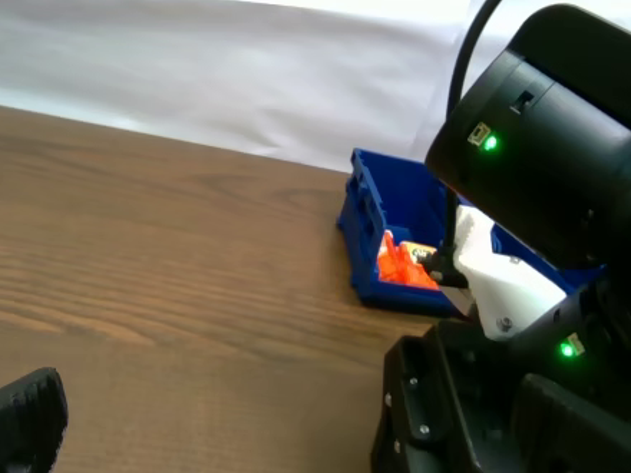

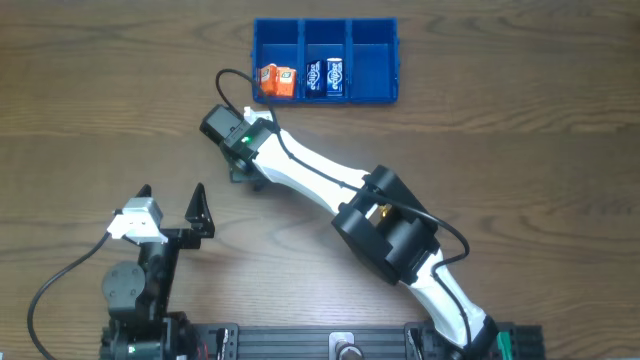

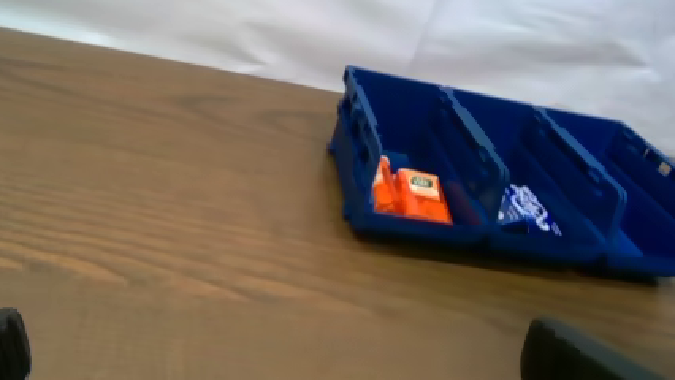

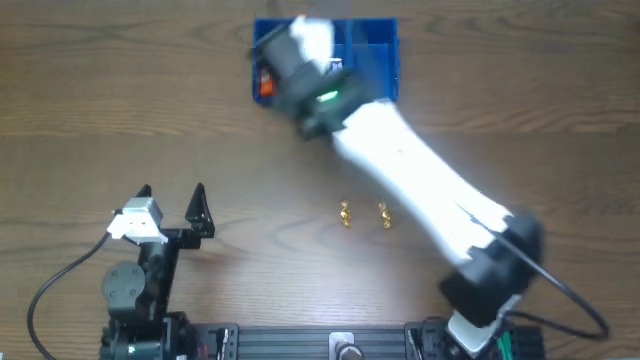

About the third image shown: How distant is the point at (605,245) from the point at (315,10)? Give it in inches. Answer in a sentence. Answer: The actual distance between the point at (315,10) and the point at (605,245) is close to 13.9 inches.
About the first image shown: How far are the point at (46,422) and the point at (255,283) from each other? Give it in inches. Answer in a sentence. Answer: The real-world distance between the point at (46,422) and the point at (255,283) is approximately 11.9 inches.
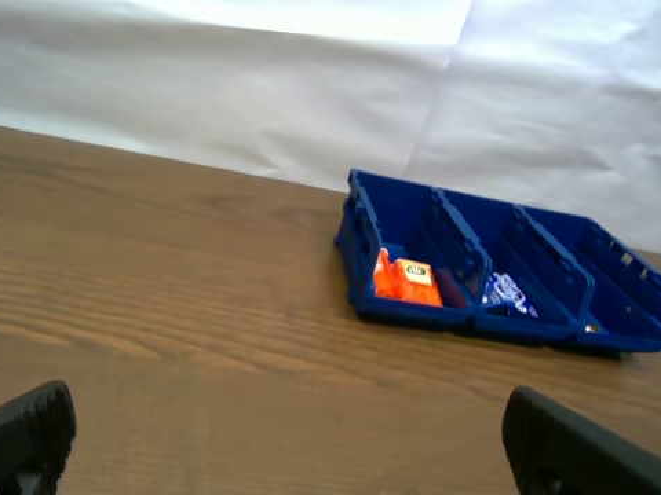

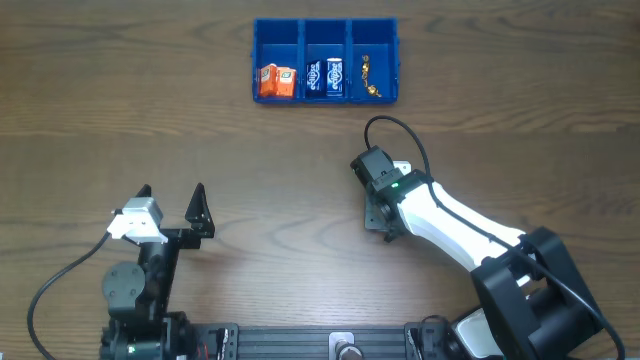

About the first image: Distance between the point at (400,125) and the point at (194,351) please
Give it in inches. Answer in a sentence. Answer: Taking depth into account, the point at (400,125) and the point at (194,351) are 15.7 inches apart.
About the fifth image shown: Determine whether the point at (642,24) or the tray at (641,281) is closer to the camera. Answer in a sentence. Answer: Between the point at (642,24) and the tray at (641,281), the one more in the foreground is the tray at (641,281).
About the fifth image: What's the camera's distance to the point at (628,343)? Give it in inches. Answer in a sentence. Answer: Relative to the camera, the point at (628,343) sits at a depth of 17.3 inches.
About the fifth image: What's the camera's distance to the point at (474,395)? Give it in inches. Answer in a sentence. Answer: Along the camera's viewing axis, the point at (474,395) is 14.4 inches out.
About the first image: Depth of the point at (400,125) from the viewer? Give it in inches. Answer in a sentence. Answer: Along the camera's viewing axis, the point at (400,125) is 23.2 inches out.
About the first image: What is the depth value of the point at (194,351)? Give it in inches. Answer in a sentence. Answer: From the lens, the point at (194,351) is about 12.3 inches away.
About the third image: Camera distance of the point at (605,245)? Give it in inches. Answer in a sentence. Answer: The distance between the lens and the point at (605,245) is 16.8 inches.
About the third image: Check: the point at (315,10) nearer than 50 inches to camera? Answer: Yes
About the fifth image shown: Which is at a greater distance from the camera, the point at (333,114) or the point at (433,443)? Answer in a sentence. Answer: Of the pair the point at (333,114) and the point at (433,443), the one farther out is the point at (333,114).
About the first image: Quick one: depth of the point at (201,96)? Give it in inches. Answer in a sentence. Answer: The picture puts the point at (201,96) at a depth of 21.9 inches.
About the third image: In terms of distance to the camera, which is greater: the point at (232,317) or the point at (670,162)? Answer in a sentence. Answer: For the point at (232,317) versus the point at (670,162), the deeper object is the point at (670,162).
